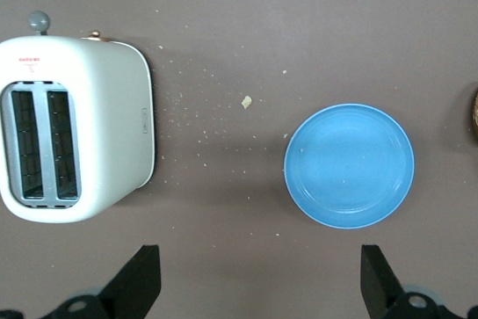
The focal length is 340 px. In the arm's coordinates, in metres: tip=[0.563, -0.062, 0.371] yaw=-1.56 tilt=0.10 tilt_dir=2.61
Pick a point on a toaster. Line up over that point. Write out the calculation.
Toaster: at (78, 145)
Where the gripper would land: (289, 121)
Offset right in the image: about -0.233 m
Offset up in the image: about 0.002 m
Image right, in the arm's axes = (cos(yaw), sin(yaw)) = (cos(-1.56), sin(-1.56)) = (0.011, -1.000)
Image up, in the arm's axes = (-sin(yaw), cos(yaw)) = (1.000, 0.011)
Move = offset right * image right + offset up * image up = -0.233 * (0.011, -1.000) + 0.002 * (1.000, 0.011) = (-0.001, 0.233) m
Goal = tip + move = (0.563, -0.062) + (-0.001, 0.233) = (0.562, 0.171) m
Length of the move = sqrt((-0.001)^2 + 0.233^2) = 0.233 m
Lined up to begin with (within 0.02 m)? 0.233 >= 0.02, so no
